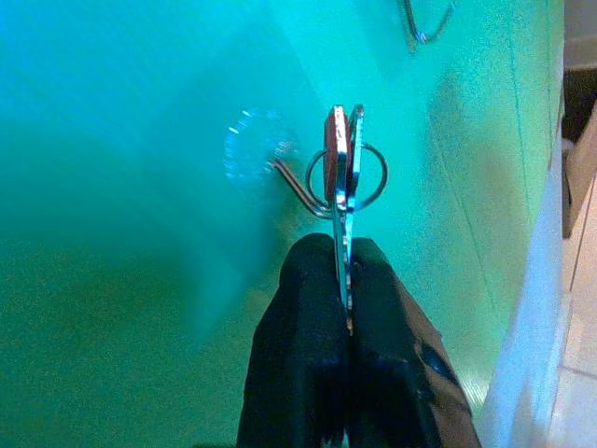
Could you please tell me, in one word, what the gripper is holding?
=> Keys
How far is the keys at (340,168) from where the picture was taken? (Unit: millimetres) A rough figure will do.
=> 77 mm
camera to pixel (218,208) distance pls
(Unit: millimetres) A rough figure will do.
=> 92 mm
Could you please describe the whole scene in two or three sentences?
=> A black gripper reaches up from the bottom of the view and holds what look like keys, seen edge-on, with a thin metal ring around a hook. The hook sticks out from a smooth blue-green surface, and part of another hook is visible near the top. A pale edge runs down the right side, with a blurry brown and light-coloured background beyond it.
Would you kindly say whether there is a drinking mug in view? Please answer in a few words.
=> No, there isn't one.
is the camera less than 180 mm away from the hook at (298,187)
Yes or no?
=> yes
